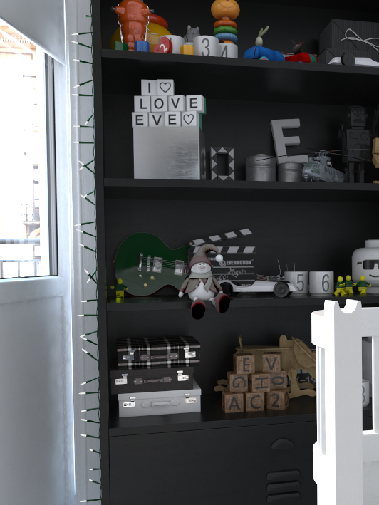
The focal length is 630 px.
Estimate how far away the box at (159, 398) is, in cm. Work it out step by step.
Endpoints: (118, 402), (200, 396)
True size ~ 22.7 cm
Size in the image = sqrt((200 - 118)**2 + (402 - 396)**2) = 82 px
Depth = focal length * true size / size in the image = 630 * 22.7 / 82 = 174.4 cm
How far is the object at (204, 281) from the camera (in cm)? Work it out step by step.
Endpoints: (201, 245), (201, 318)
True size ~ 18.3 cm
Size in the image = 318 - 245 = 73 px
Depth = focal length * true size / size in the image = 630 * 18.3 / 73 = 157.9 cm
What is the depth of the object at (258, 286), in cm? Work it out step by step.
Endpoints: (221, 287), (296, 289)
True size ~ 20.5 cm
Size in the image = sqrt((296 - 221)**2 + (289 - 287)**2) = 75 px
Depth = focal length * true size / size in the image = 630 * 20.5 / 75 = 172.2 cm
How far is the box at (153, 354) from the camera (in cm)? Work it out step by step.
Endpoints: (117, 354), (200, 350)
True size ~ 22.6 cm
Size in the image = sqrt((200 - 117)**2 + (354 - 350)**2) = 83 px
Depth = focal length * true size / size in the image = 630 * 22.6 / 83 = 171.5 cm
